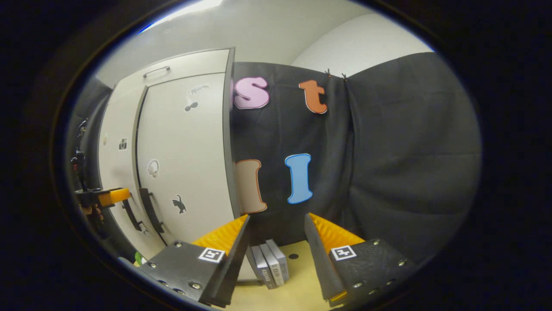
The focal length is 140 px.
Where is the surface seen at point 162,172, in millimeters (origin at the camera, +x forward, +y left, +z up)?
(246, 272, -38)

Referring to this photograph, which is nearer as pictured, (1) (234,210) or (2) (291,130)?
(1) (234,210)

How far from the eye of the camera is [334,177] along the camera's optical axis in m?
0.752

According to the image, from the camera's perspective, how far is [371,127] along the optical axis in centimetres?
67.4

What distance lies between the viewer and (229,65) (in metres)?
0.302

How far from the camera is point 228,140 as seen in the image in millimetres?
294

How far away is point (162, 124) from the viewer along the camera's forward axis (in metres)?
0.247

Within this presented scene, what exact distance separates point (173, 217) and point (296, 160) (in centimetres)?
60.2

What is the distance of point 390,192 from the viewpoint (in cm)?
54.3

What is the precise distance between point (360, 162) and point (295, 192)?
457 mm

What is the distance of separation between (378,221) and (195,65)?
47.29 inches

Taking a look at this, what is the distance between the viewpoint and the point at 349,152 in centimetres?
78.2

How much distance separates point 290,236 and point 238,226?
2.559 feet

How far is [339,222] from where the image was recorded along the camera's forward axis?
0.843 meters

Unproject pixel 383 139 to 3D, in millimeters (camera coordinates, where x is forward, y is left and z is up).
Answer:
(603, -602, 122)

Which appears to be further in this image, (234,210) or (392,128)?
(392,128)

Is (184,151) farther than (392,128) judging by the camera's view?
No

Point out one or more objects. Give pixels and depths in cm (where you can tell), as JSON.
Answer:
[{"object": "pale wooden floor", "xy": [297, 285]}, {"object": "black cloth wall", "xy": [388, 164], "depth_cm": 57.5}]
